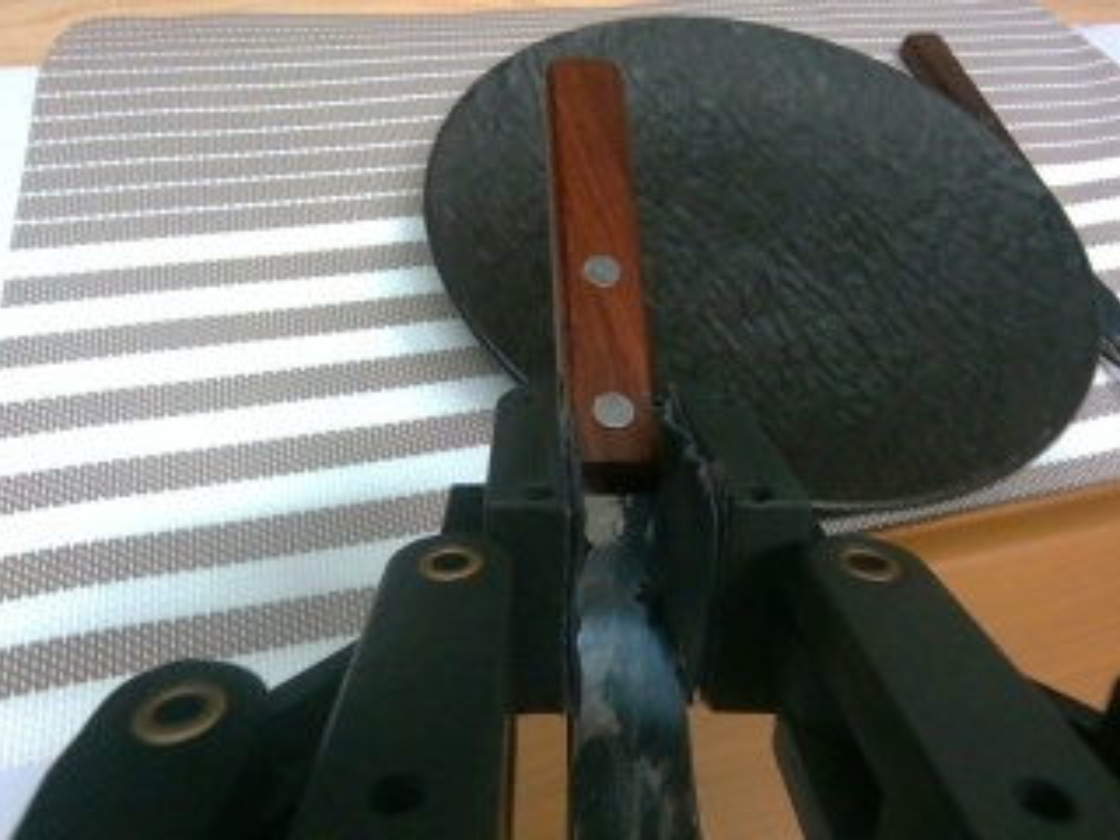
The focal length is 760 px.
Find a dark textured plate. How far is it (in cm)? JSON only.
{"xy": [869, 288], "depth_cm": 24.3}
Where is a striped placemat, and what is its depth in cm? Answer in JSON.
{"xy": [246, 386], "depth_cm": 21.1}
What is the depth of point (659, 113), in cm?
27.1
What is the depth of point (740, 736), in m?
0.171
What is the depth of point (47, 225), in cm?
23.6
